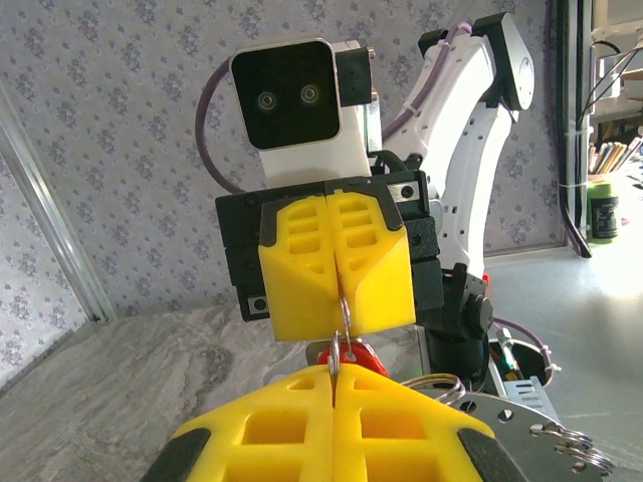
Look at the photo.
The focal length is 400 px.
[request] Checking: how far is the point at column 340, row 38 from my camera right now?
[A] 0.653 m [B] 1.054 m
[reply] A
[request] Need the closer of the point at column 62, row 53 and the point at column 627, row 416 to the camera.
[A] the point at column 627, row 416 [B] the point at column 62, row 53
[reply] A
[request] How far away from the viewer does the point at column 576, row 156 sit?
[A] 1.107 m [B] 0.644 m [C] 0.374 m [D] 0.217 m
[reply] B
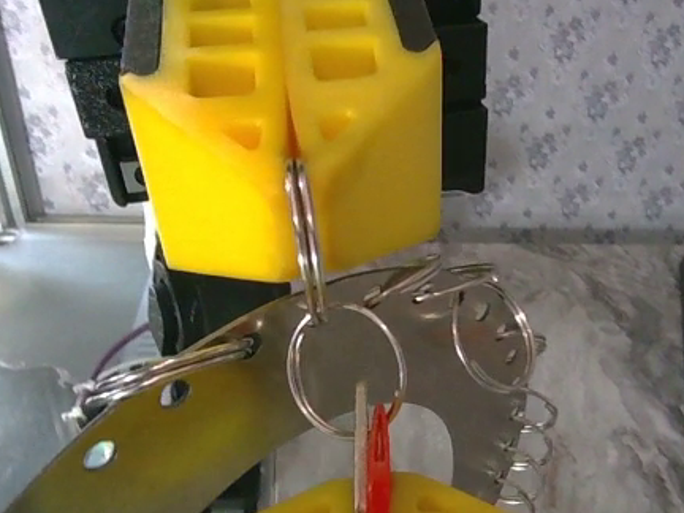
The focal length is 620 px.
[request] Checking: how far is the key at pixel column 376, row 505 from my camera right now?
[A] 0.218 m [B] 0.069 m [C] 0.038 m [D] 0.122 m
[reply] B
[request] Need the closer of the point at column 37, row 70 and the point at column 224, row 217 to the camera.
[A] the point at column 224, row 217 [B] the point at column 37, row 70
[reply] A
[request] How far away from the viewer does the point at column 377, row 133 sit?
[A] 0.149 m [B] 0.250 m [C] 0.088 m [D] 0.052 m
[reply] C
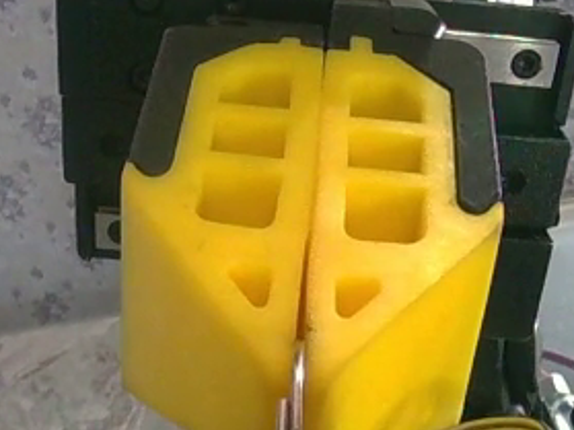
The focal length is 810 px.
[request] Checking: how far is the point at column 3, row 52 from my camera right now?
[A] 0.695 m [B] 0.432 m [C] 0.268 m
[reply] A
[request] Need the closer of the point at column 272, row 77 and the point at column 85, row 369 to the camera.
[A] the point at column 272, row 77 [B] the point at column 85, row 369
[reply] A
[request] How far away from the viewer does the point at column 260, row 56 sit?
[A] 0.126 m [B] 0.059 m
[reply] A
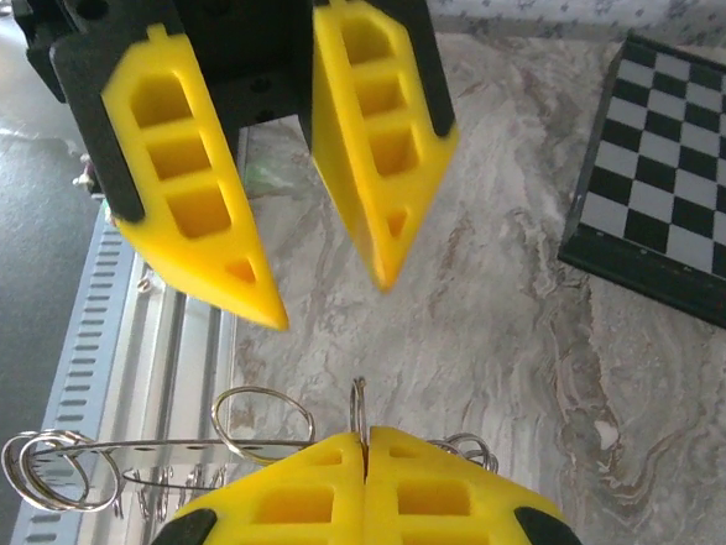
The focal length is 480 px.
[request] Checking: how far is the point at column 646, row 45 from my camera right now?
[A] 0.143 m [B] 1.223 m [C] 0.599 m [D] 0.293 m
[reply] C
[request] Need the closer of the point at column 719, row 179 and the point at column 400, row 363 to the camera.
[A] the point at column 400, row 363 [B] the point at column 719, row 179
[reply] A
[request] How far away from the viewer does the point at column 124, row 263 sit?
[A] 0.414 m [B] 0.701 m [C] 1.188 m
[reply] A
